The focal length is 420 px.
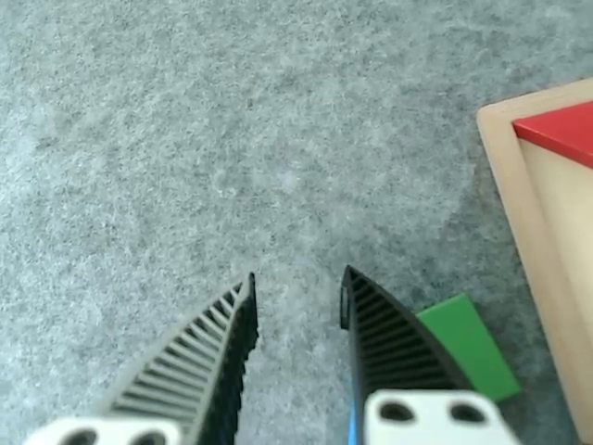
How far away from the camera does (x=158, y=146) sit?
0.206m

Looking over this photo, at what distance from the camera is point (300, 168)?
18.0cm

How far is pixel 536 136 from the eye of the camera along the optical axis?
15.1 cm

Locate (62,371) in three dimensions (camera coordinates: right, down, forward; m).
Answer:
(-0.105, 0.065, 0.189)

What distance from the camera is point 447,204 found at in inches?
6.25

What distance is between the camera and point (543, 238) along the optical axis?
5.69 inches

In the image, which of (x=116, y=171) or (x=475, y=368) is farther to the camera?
(x=116, y=171)

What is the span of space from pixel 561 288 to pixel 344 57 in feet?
0.419

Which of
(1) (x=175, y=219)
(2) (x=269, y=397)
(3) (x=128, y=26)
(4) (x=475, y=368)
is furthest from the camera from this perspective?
(3) (x=128, y=26)

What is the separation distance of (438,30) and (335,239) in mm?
100

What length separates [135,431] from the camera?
0.071m

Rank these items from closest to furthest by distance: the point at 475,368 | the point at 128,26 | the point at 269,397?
1. the point at 475,368
2. the point at 269,397
3. the point at 128,26

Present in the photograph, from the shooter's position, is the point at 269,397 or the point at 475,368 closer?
the point at 475,368

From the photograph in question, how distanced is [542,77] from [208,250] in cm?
15.1

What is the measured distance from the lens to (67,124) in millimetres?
229

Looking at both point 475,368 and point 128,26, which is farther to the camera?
point 128,26

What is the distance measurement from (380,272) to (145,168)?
0.124 meters

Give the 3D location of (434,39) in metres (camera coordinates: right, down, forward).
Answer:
(0.059, -0.079, 0.179)

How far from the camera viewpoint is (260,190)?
18.3 cm

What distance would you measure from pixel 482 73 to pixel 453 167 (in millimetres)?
41

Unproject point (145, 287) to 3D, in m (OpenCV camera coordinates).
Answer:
(-0.067, 0.027, 0.187)

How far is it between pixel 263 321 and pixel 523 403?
3.70 inches

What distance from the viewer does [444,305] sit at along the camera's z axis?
0.462 feet
